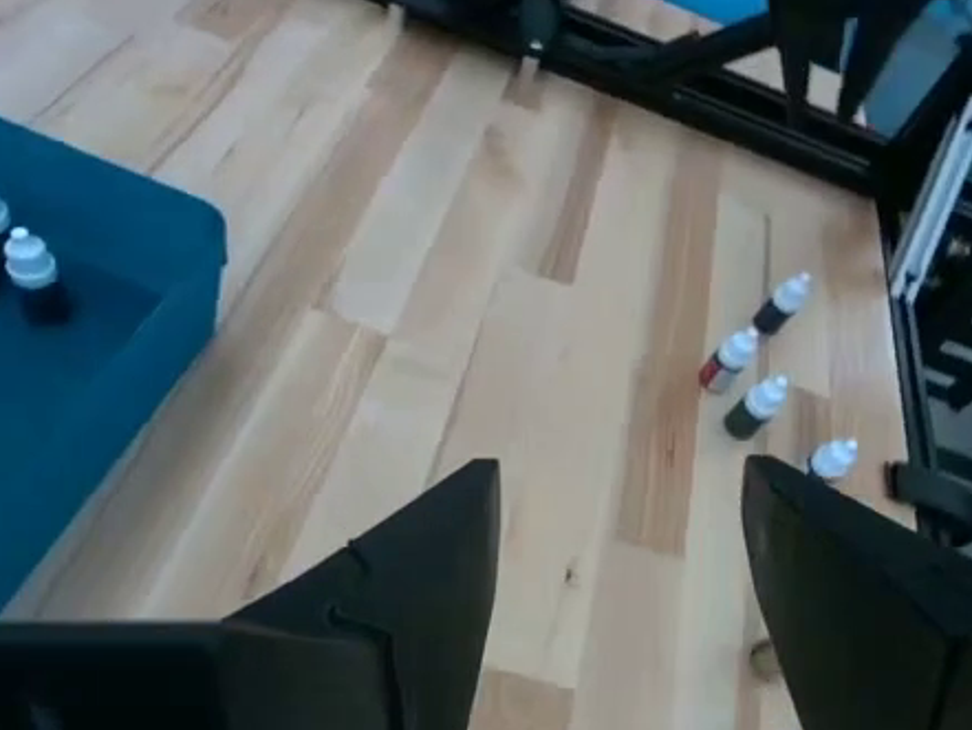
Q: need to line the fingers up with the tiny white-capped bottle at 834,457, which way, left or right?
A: right
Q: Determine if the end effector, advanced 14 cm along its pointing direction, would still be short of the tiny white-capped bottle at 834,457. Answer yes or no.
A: yes
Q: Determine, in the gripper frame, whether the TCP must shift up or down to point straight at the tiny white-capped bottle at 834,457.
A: down
